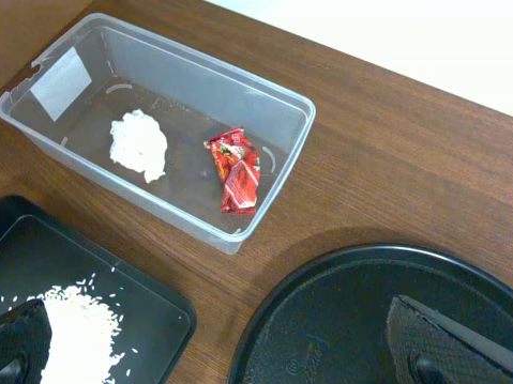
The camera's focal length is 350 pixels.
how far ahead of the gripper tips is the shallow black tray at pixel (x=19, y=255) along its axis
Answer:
~0.256 meters
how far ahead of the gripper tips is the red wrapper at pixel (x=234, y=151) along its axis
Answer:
~0.336 meters
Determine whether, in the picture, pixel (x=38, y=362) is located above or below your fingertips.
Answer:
below
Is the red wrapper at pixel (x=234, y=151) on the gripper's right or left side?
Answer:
right
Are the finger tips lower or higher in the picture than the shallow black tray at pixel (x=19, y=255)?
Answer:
lower
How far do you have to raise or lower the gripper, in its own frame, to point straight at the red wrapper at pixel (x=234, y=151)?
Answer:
down: 0.070 meters
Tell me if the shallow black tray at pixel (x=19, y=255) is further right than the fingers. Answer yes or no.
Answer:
no
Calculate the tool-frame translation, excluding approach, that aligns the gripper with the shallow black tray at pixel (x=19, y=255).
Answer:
left: 0.234 meters; down: 0.168 meters
